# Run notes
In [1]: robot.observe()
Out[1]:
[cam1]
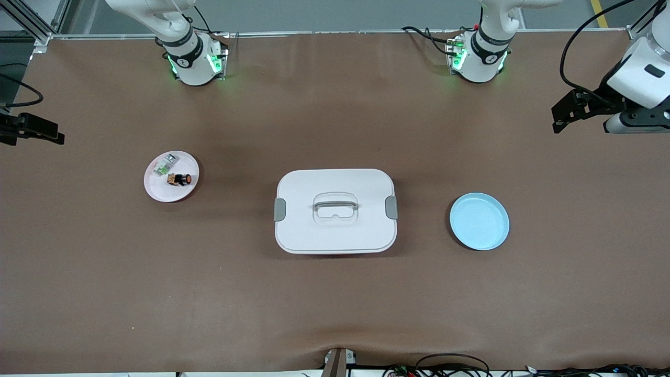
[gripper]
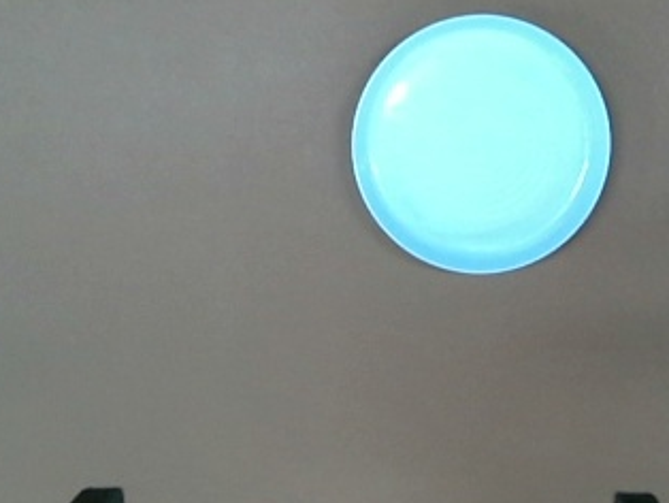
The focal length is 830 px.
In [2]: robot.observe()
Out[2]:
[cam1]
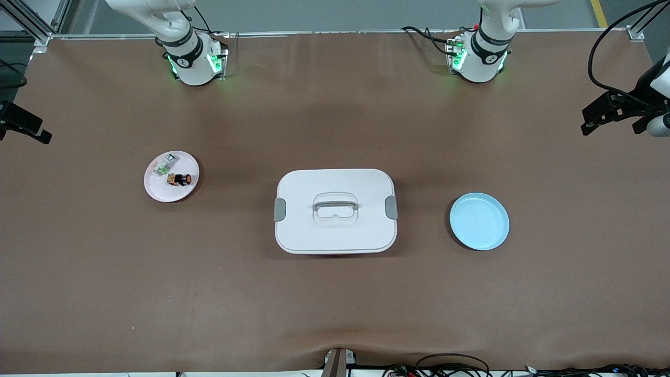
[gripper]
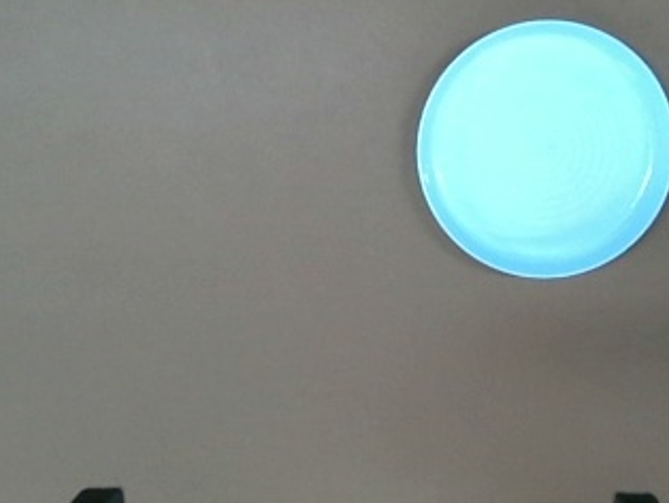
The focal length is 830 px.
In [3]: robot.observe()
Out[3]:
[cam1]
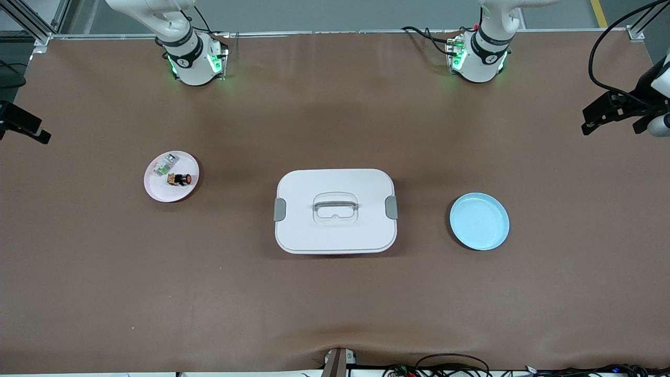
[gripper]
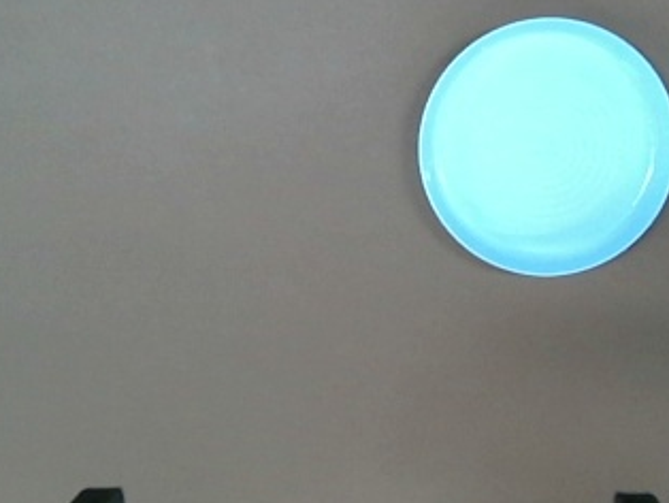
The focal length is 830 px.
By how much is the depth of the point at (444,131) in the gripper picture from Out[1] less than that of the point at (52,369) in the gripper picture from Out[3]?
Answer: 9.1 centimetres
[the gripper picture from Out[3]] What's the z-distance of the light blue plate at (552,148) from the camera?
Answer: 59.3 centimetres
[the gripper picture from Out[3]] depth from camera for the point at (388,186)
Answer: 62.5 centimetres
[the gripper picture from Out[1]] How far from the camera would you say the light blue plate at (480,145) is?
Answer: 59.8 centimetres
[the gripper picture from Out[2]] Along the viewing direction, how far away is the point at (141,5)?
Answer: 63.3 centimetres
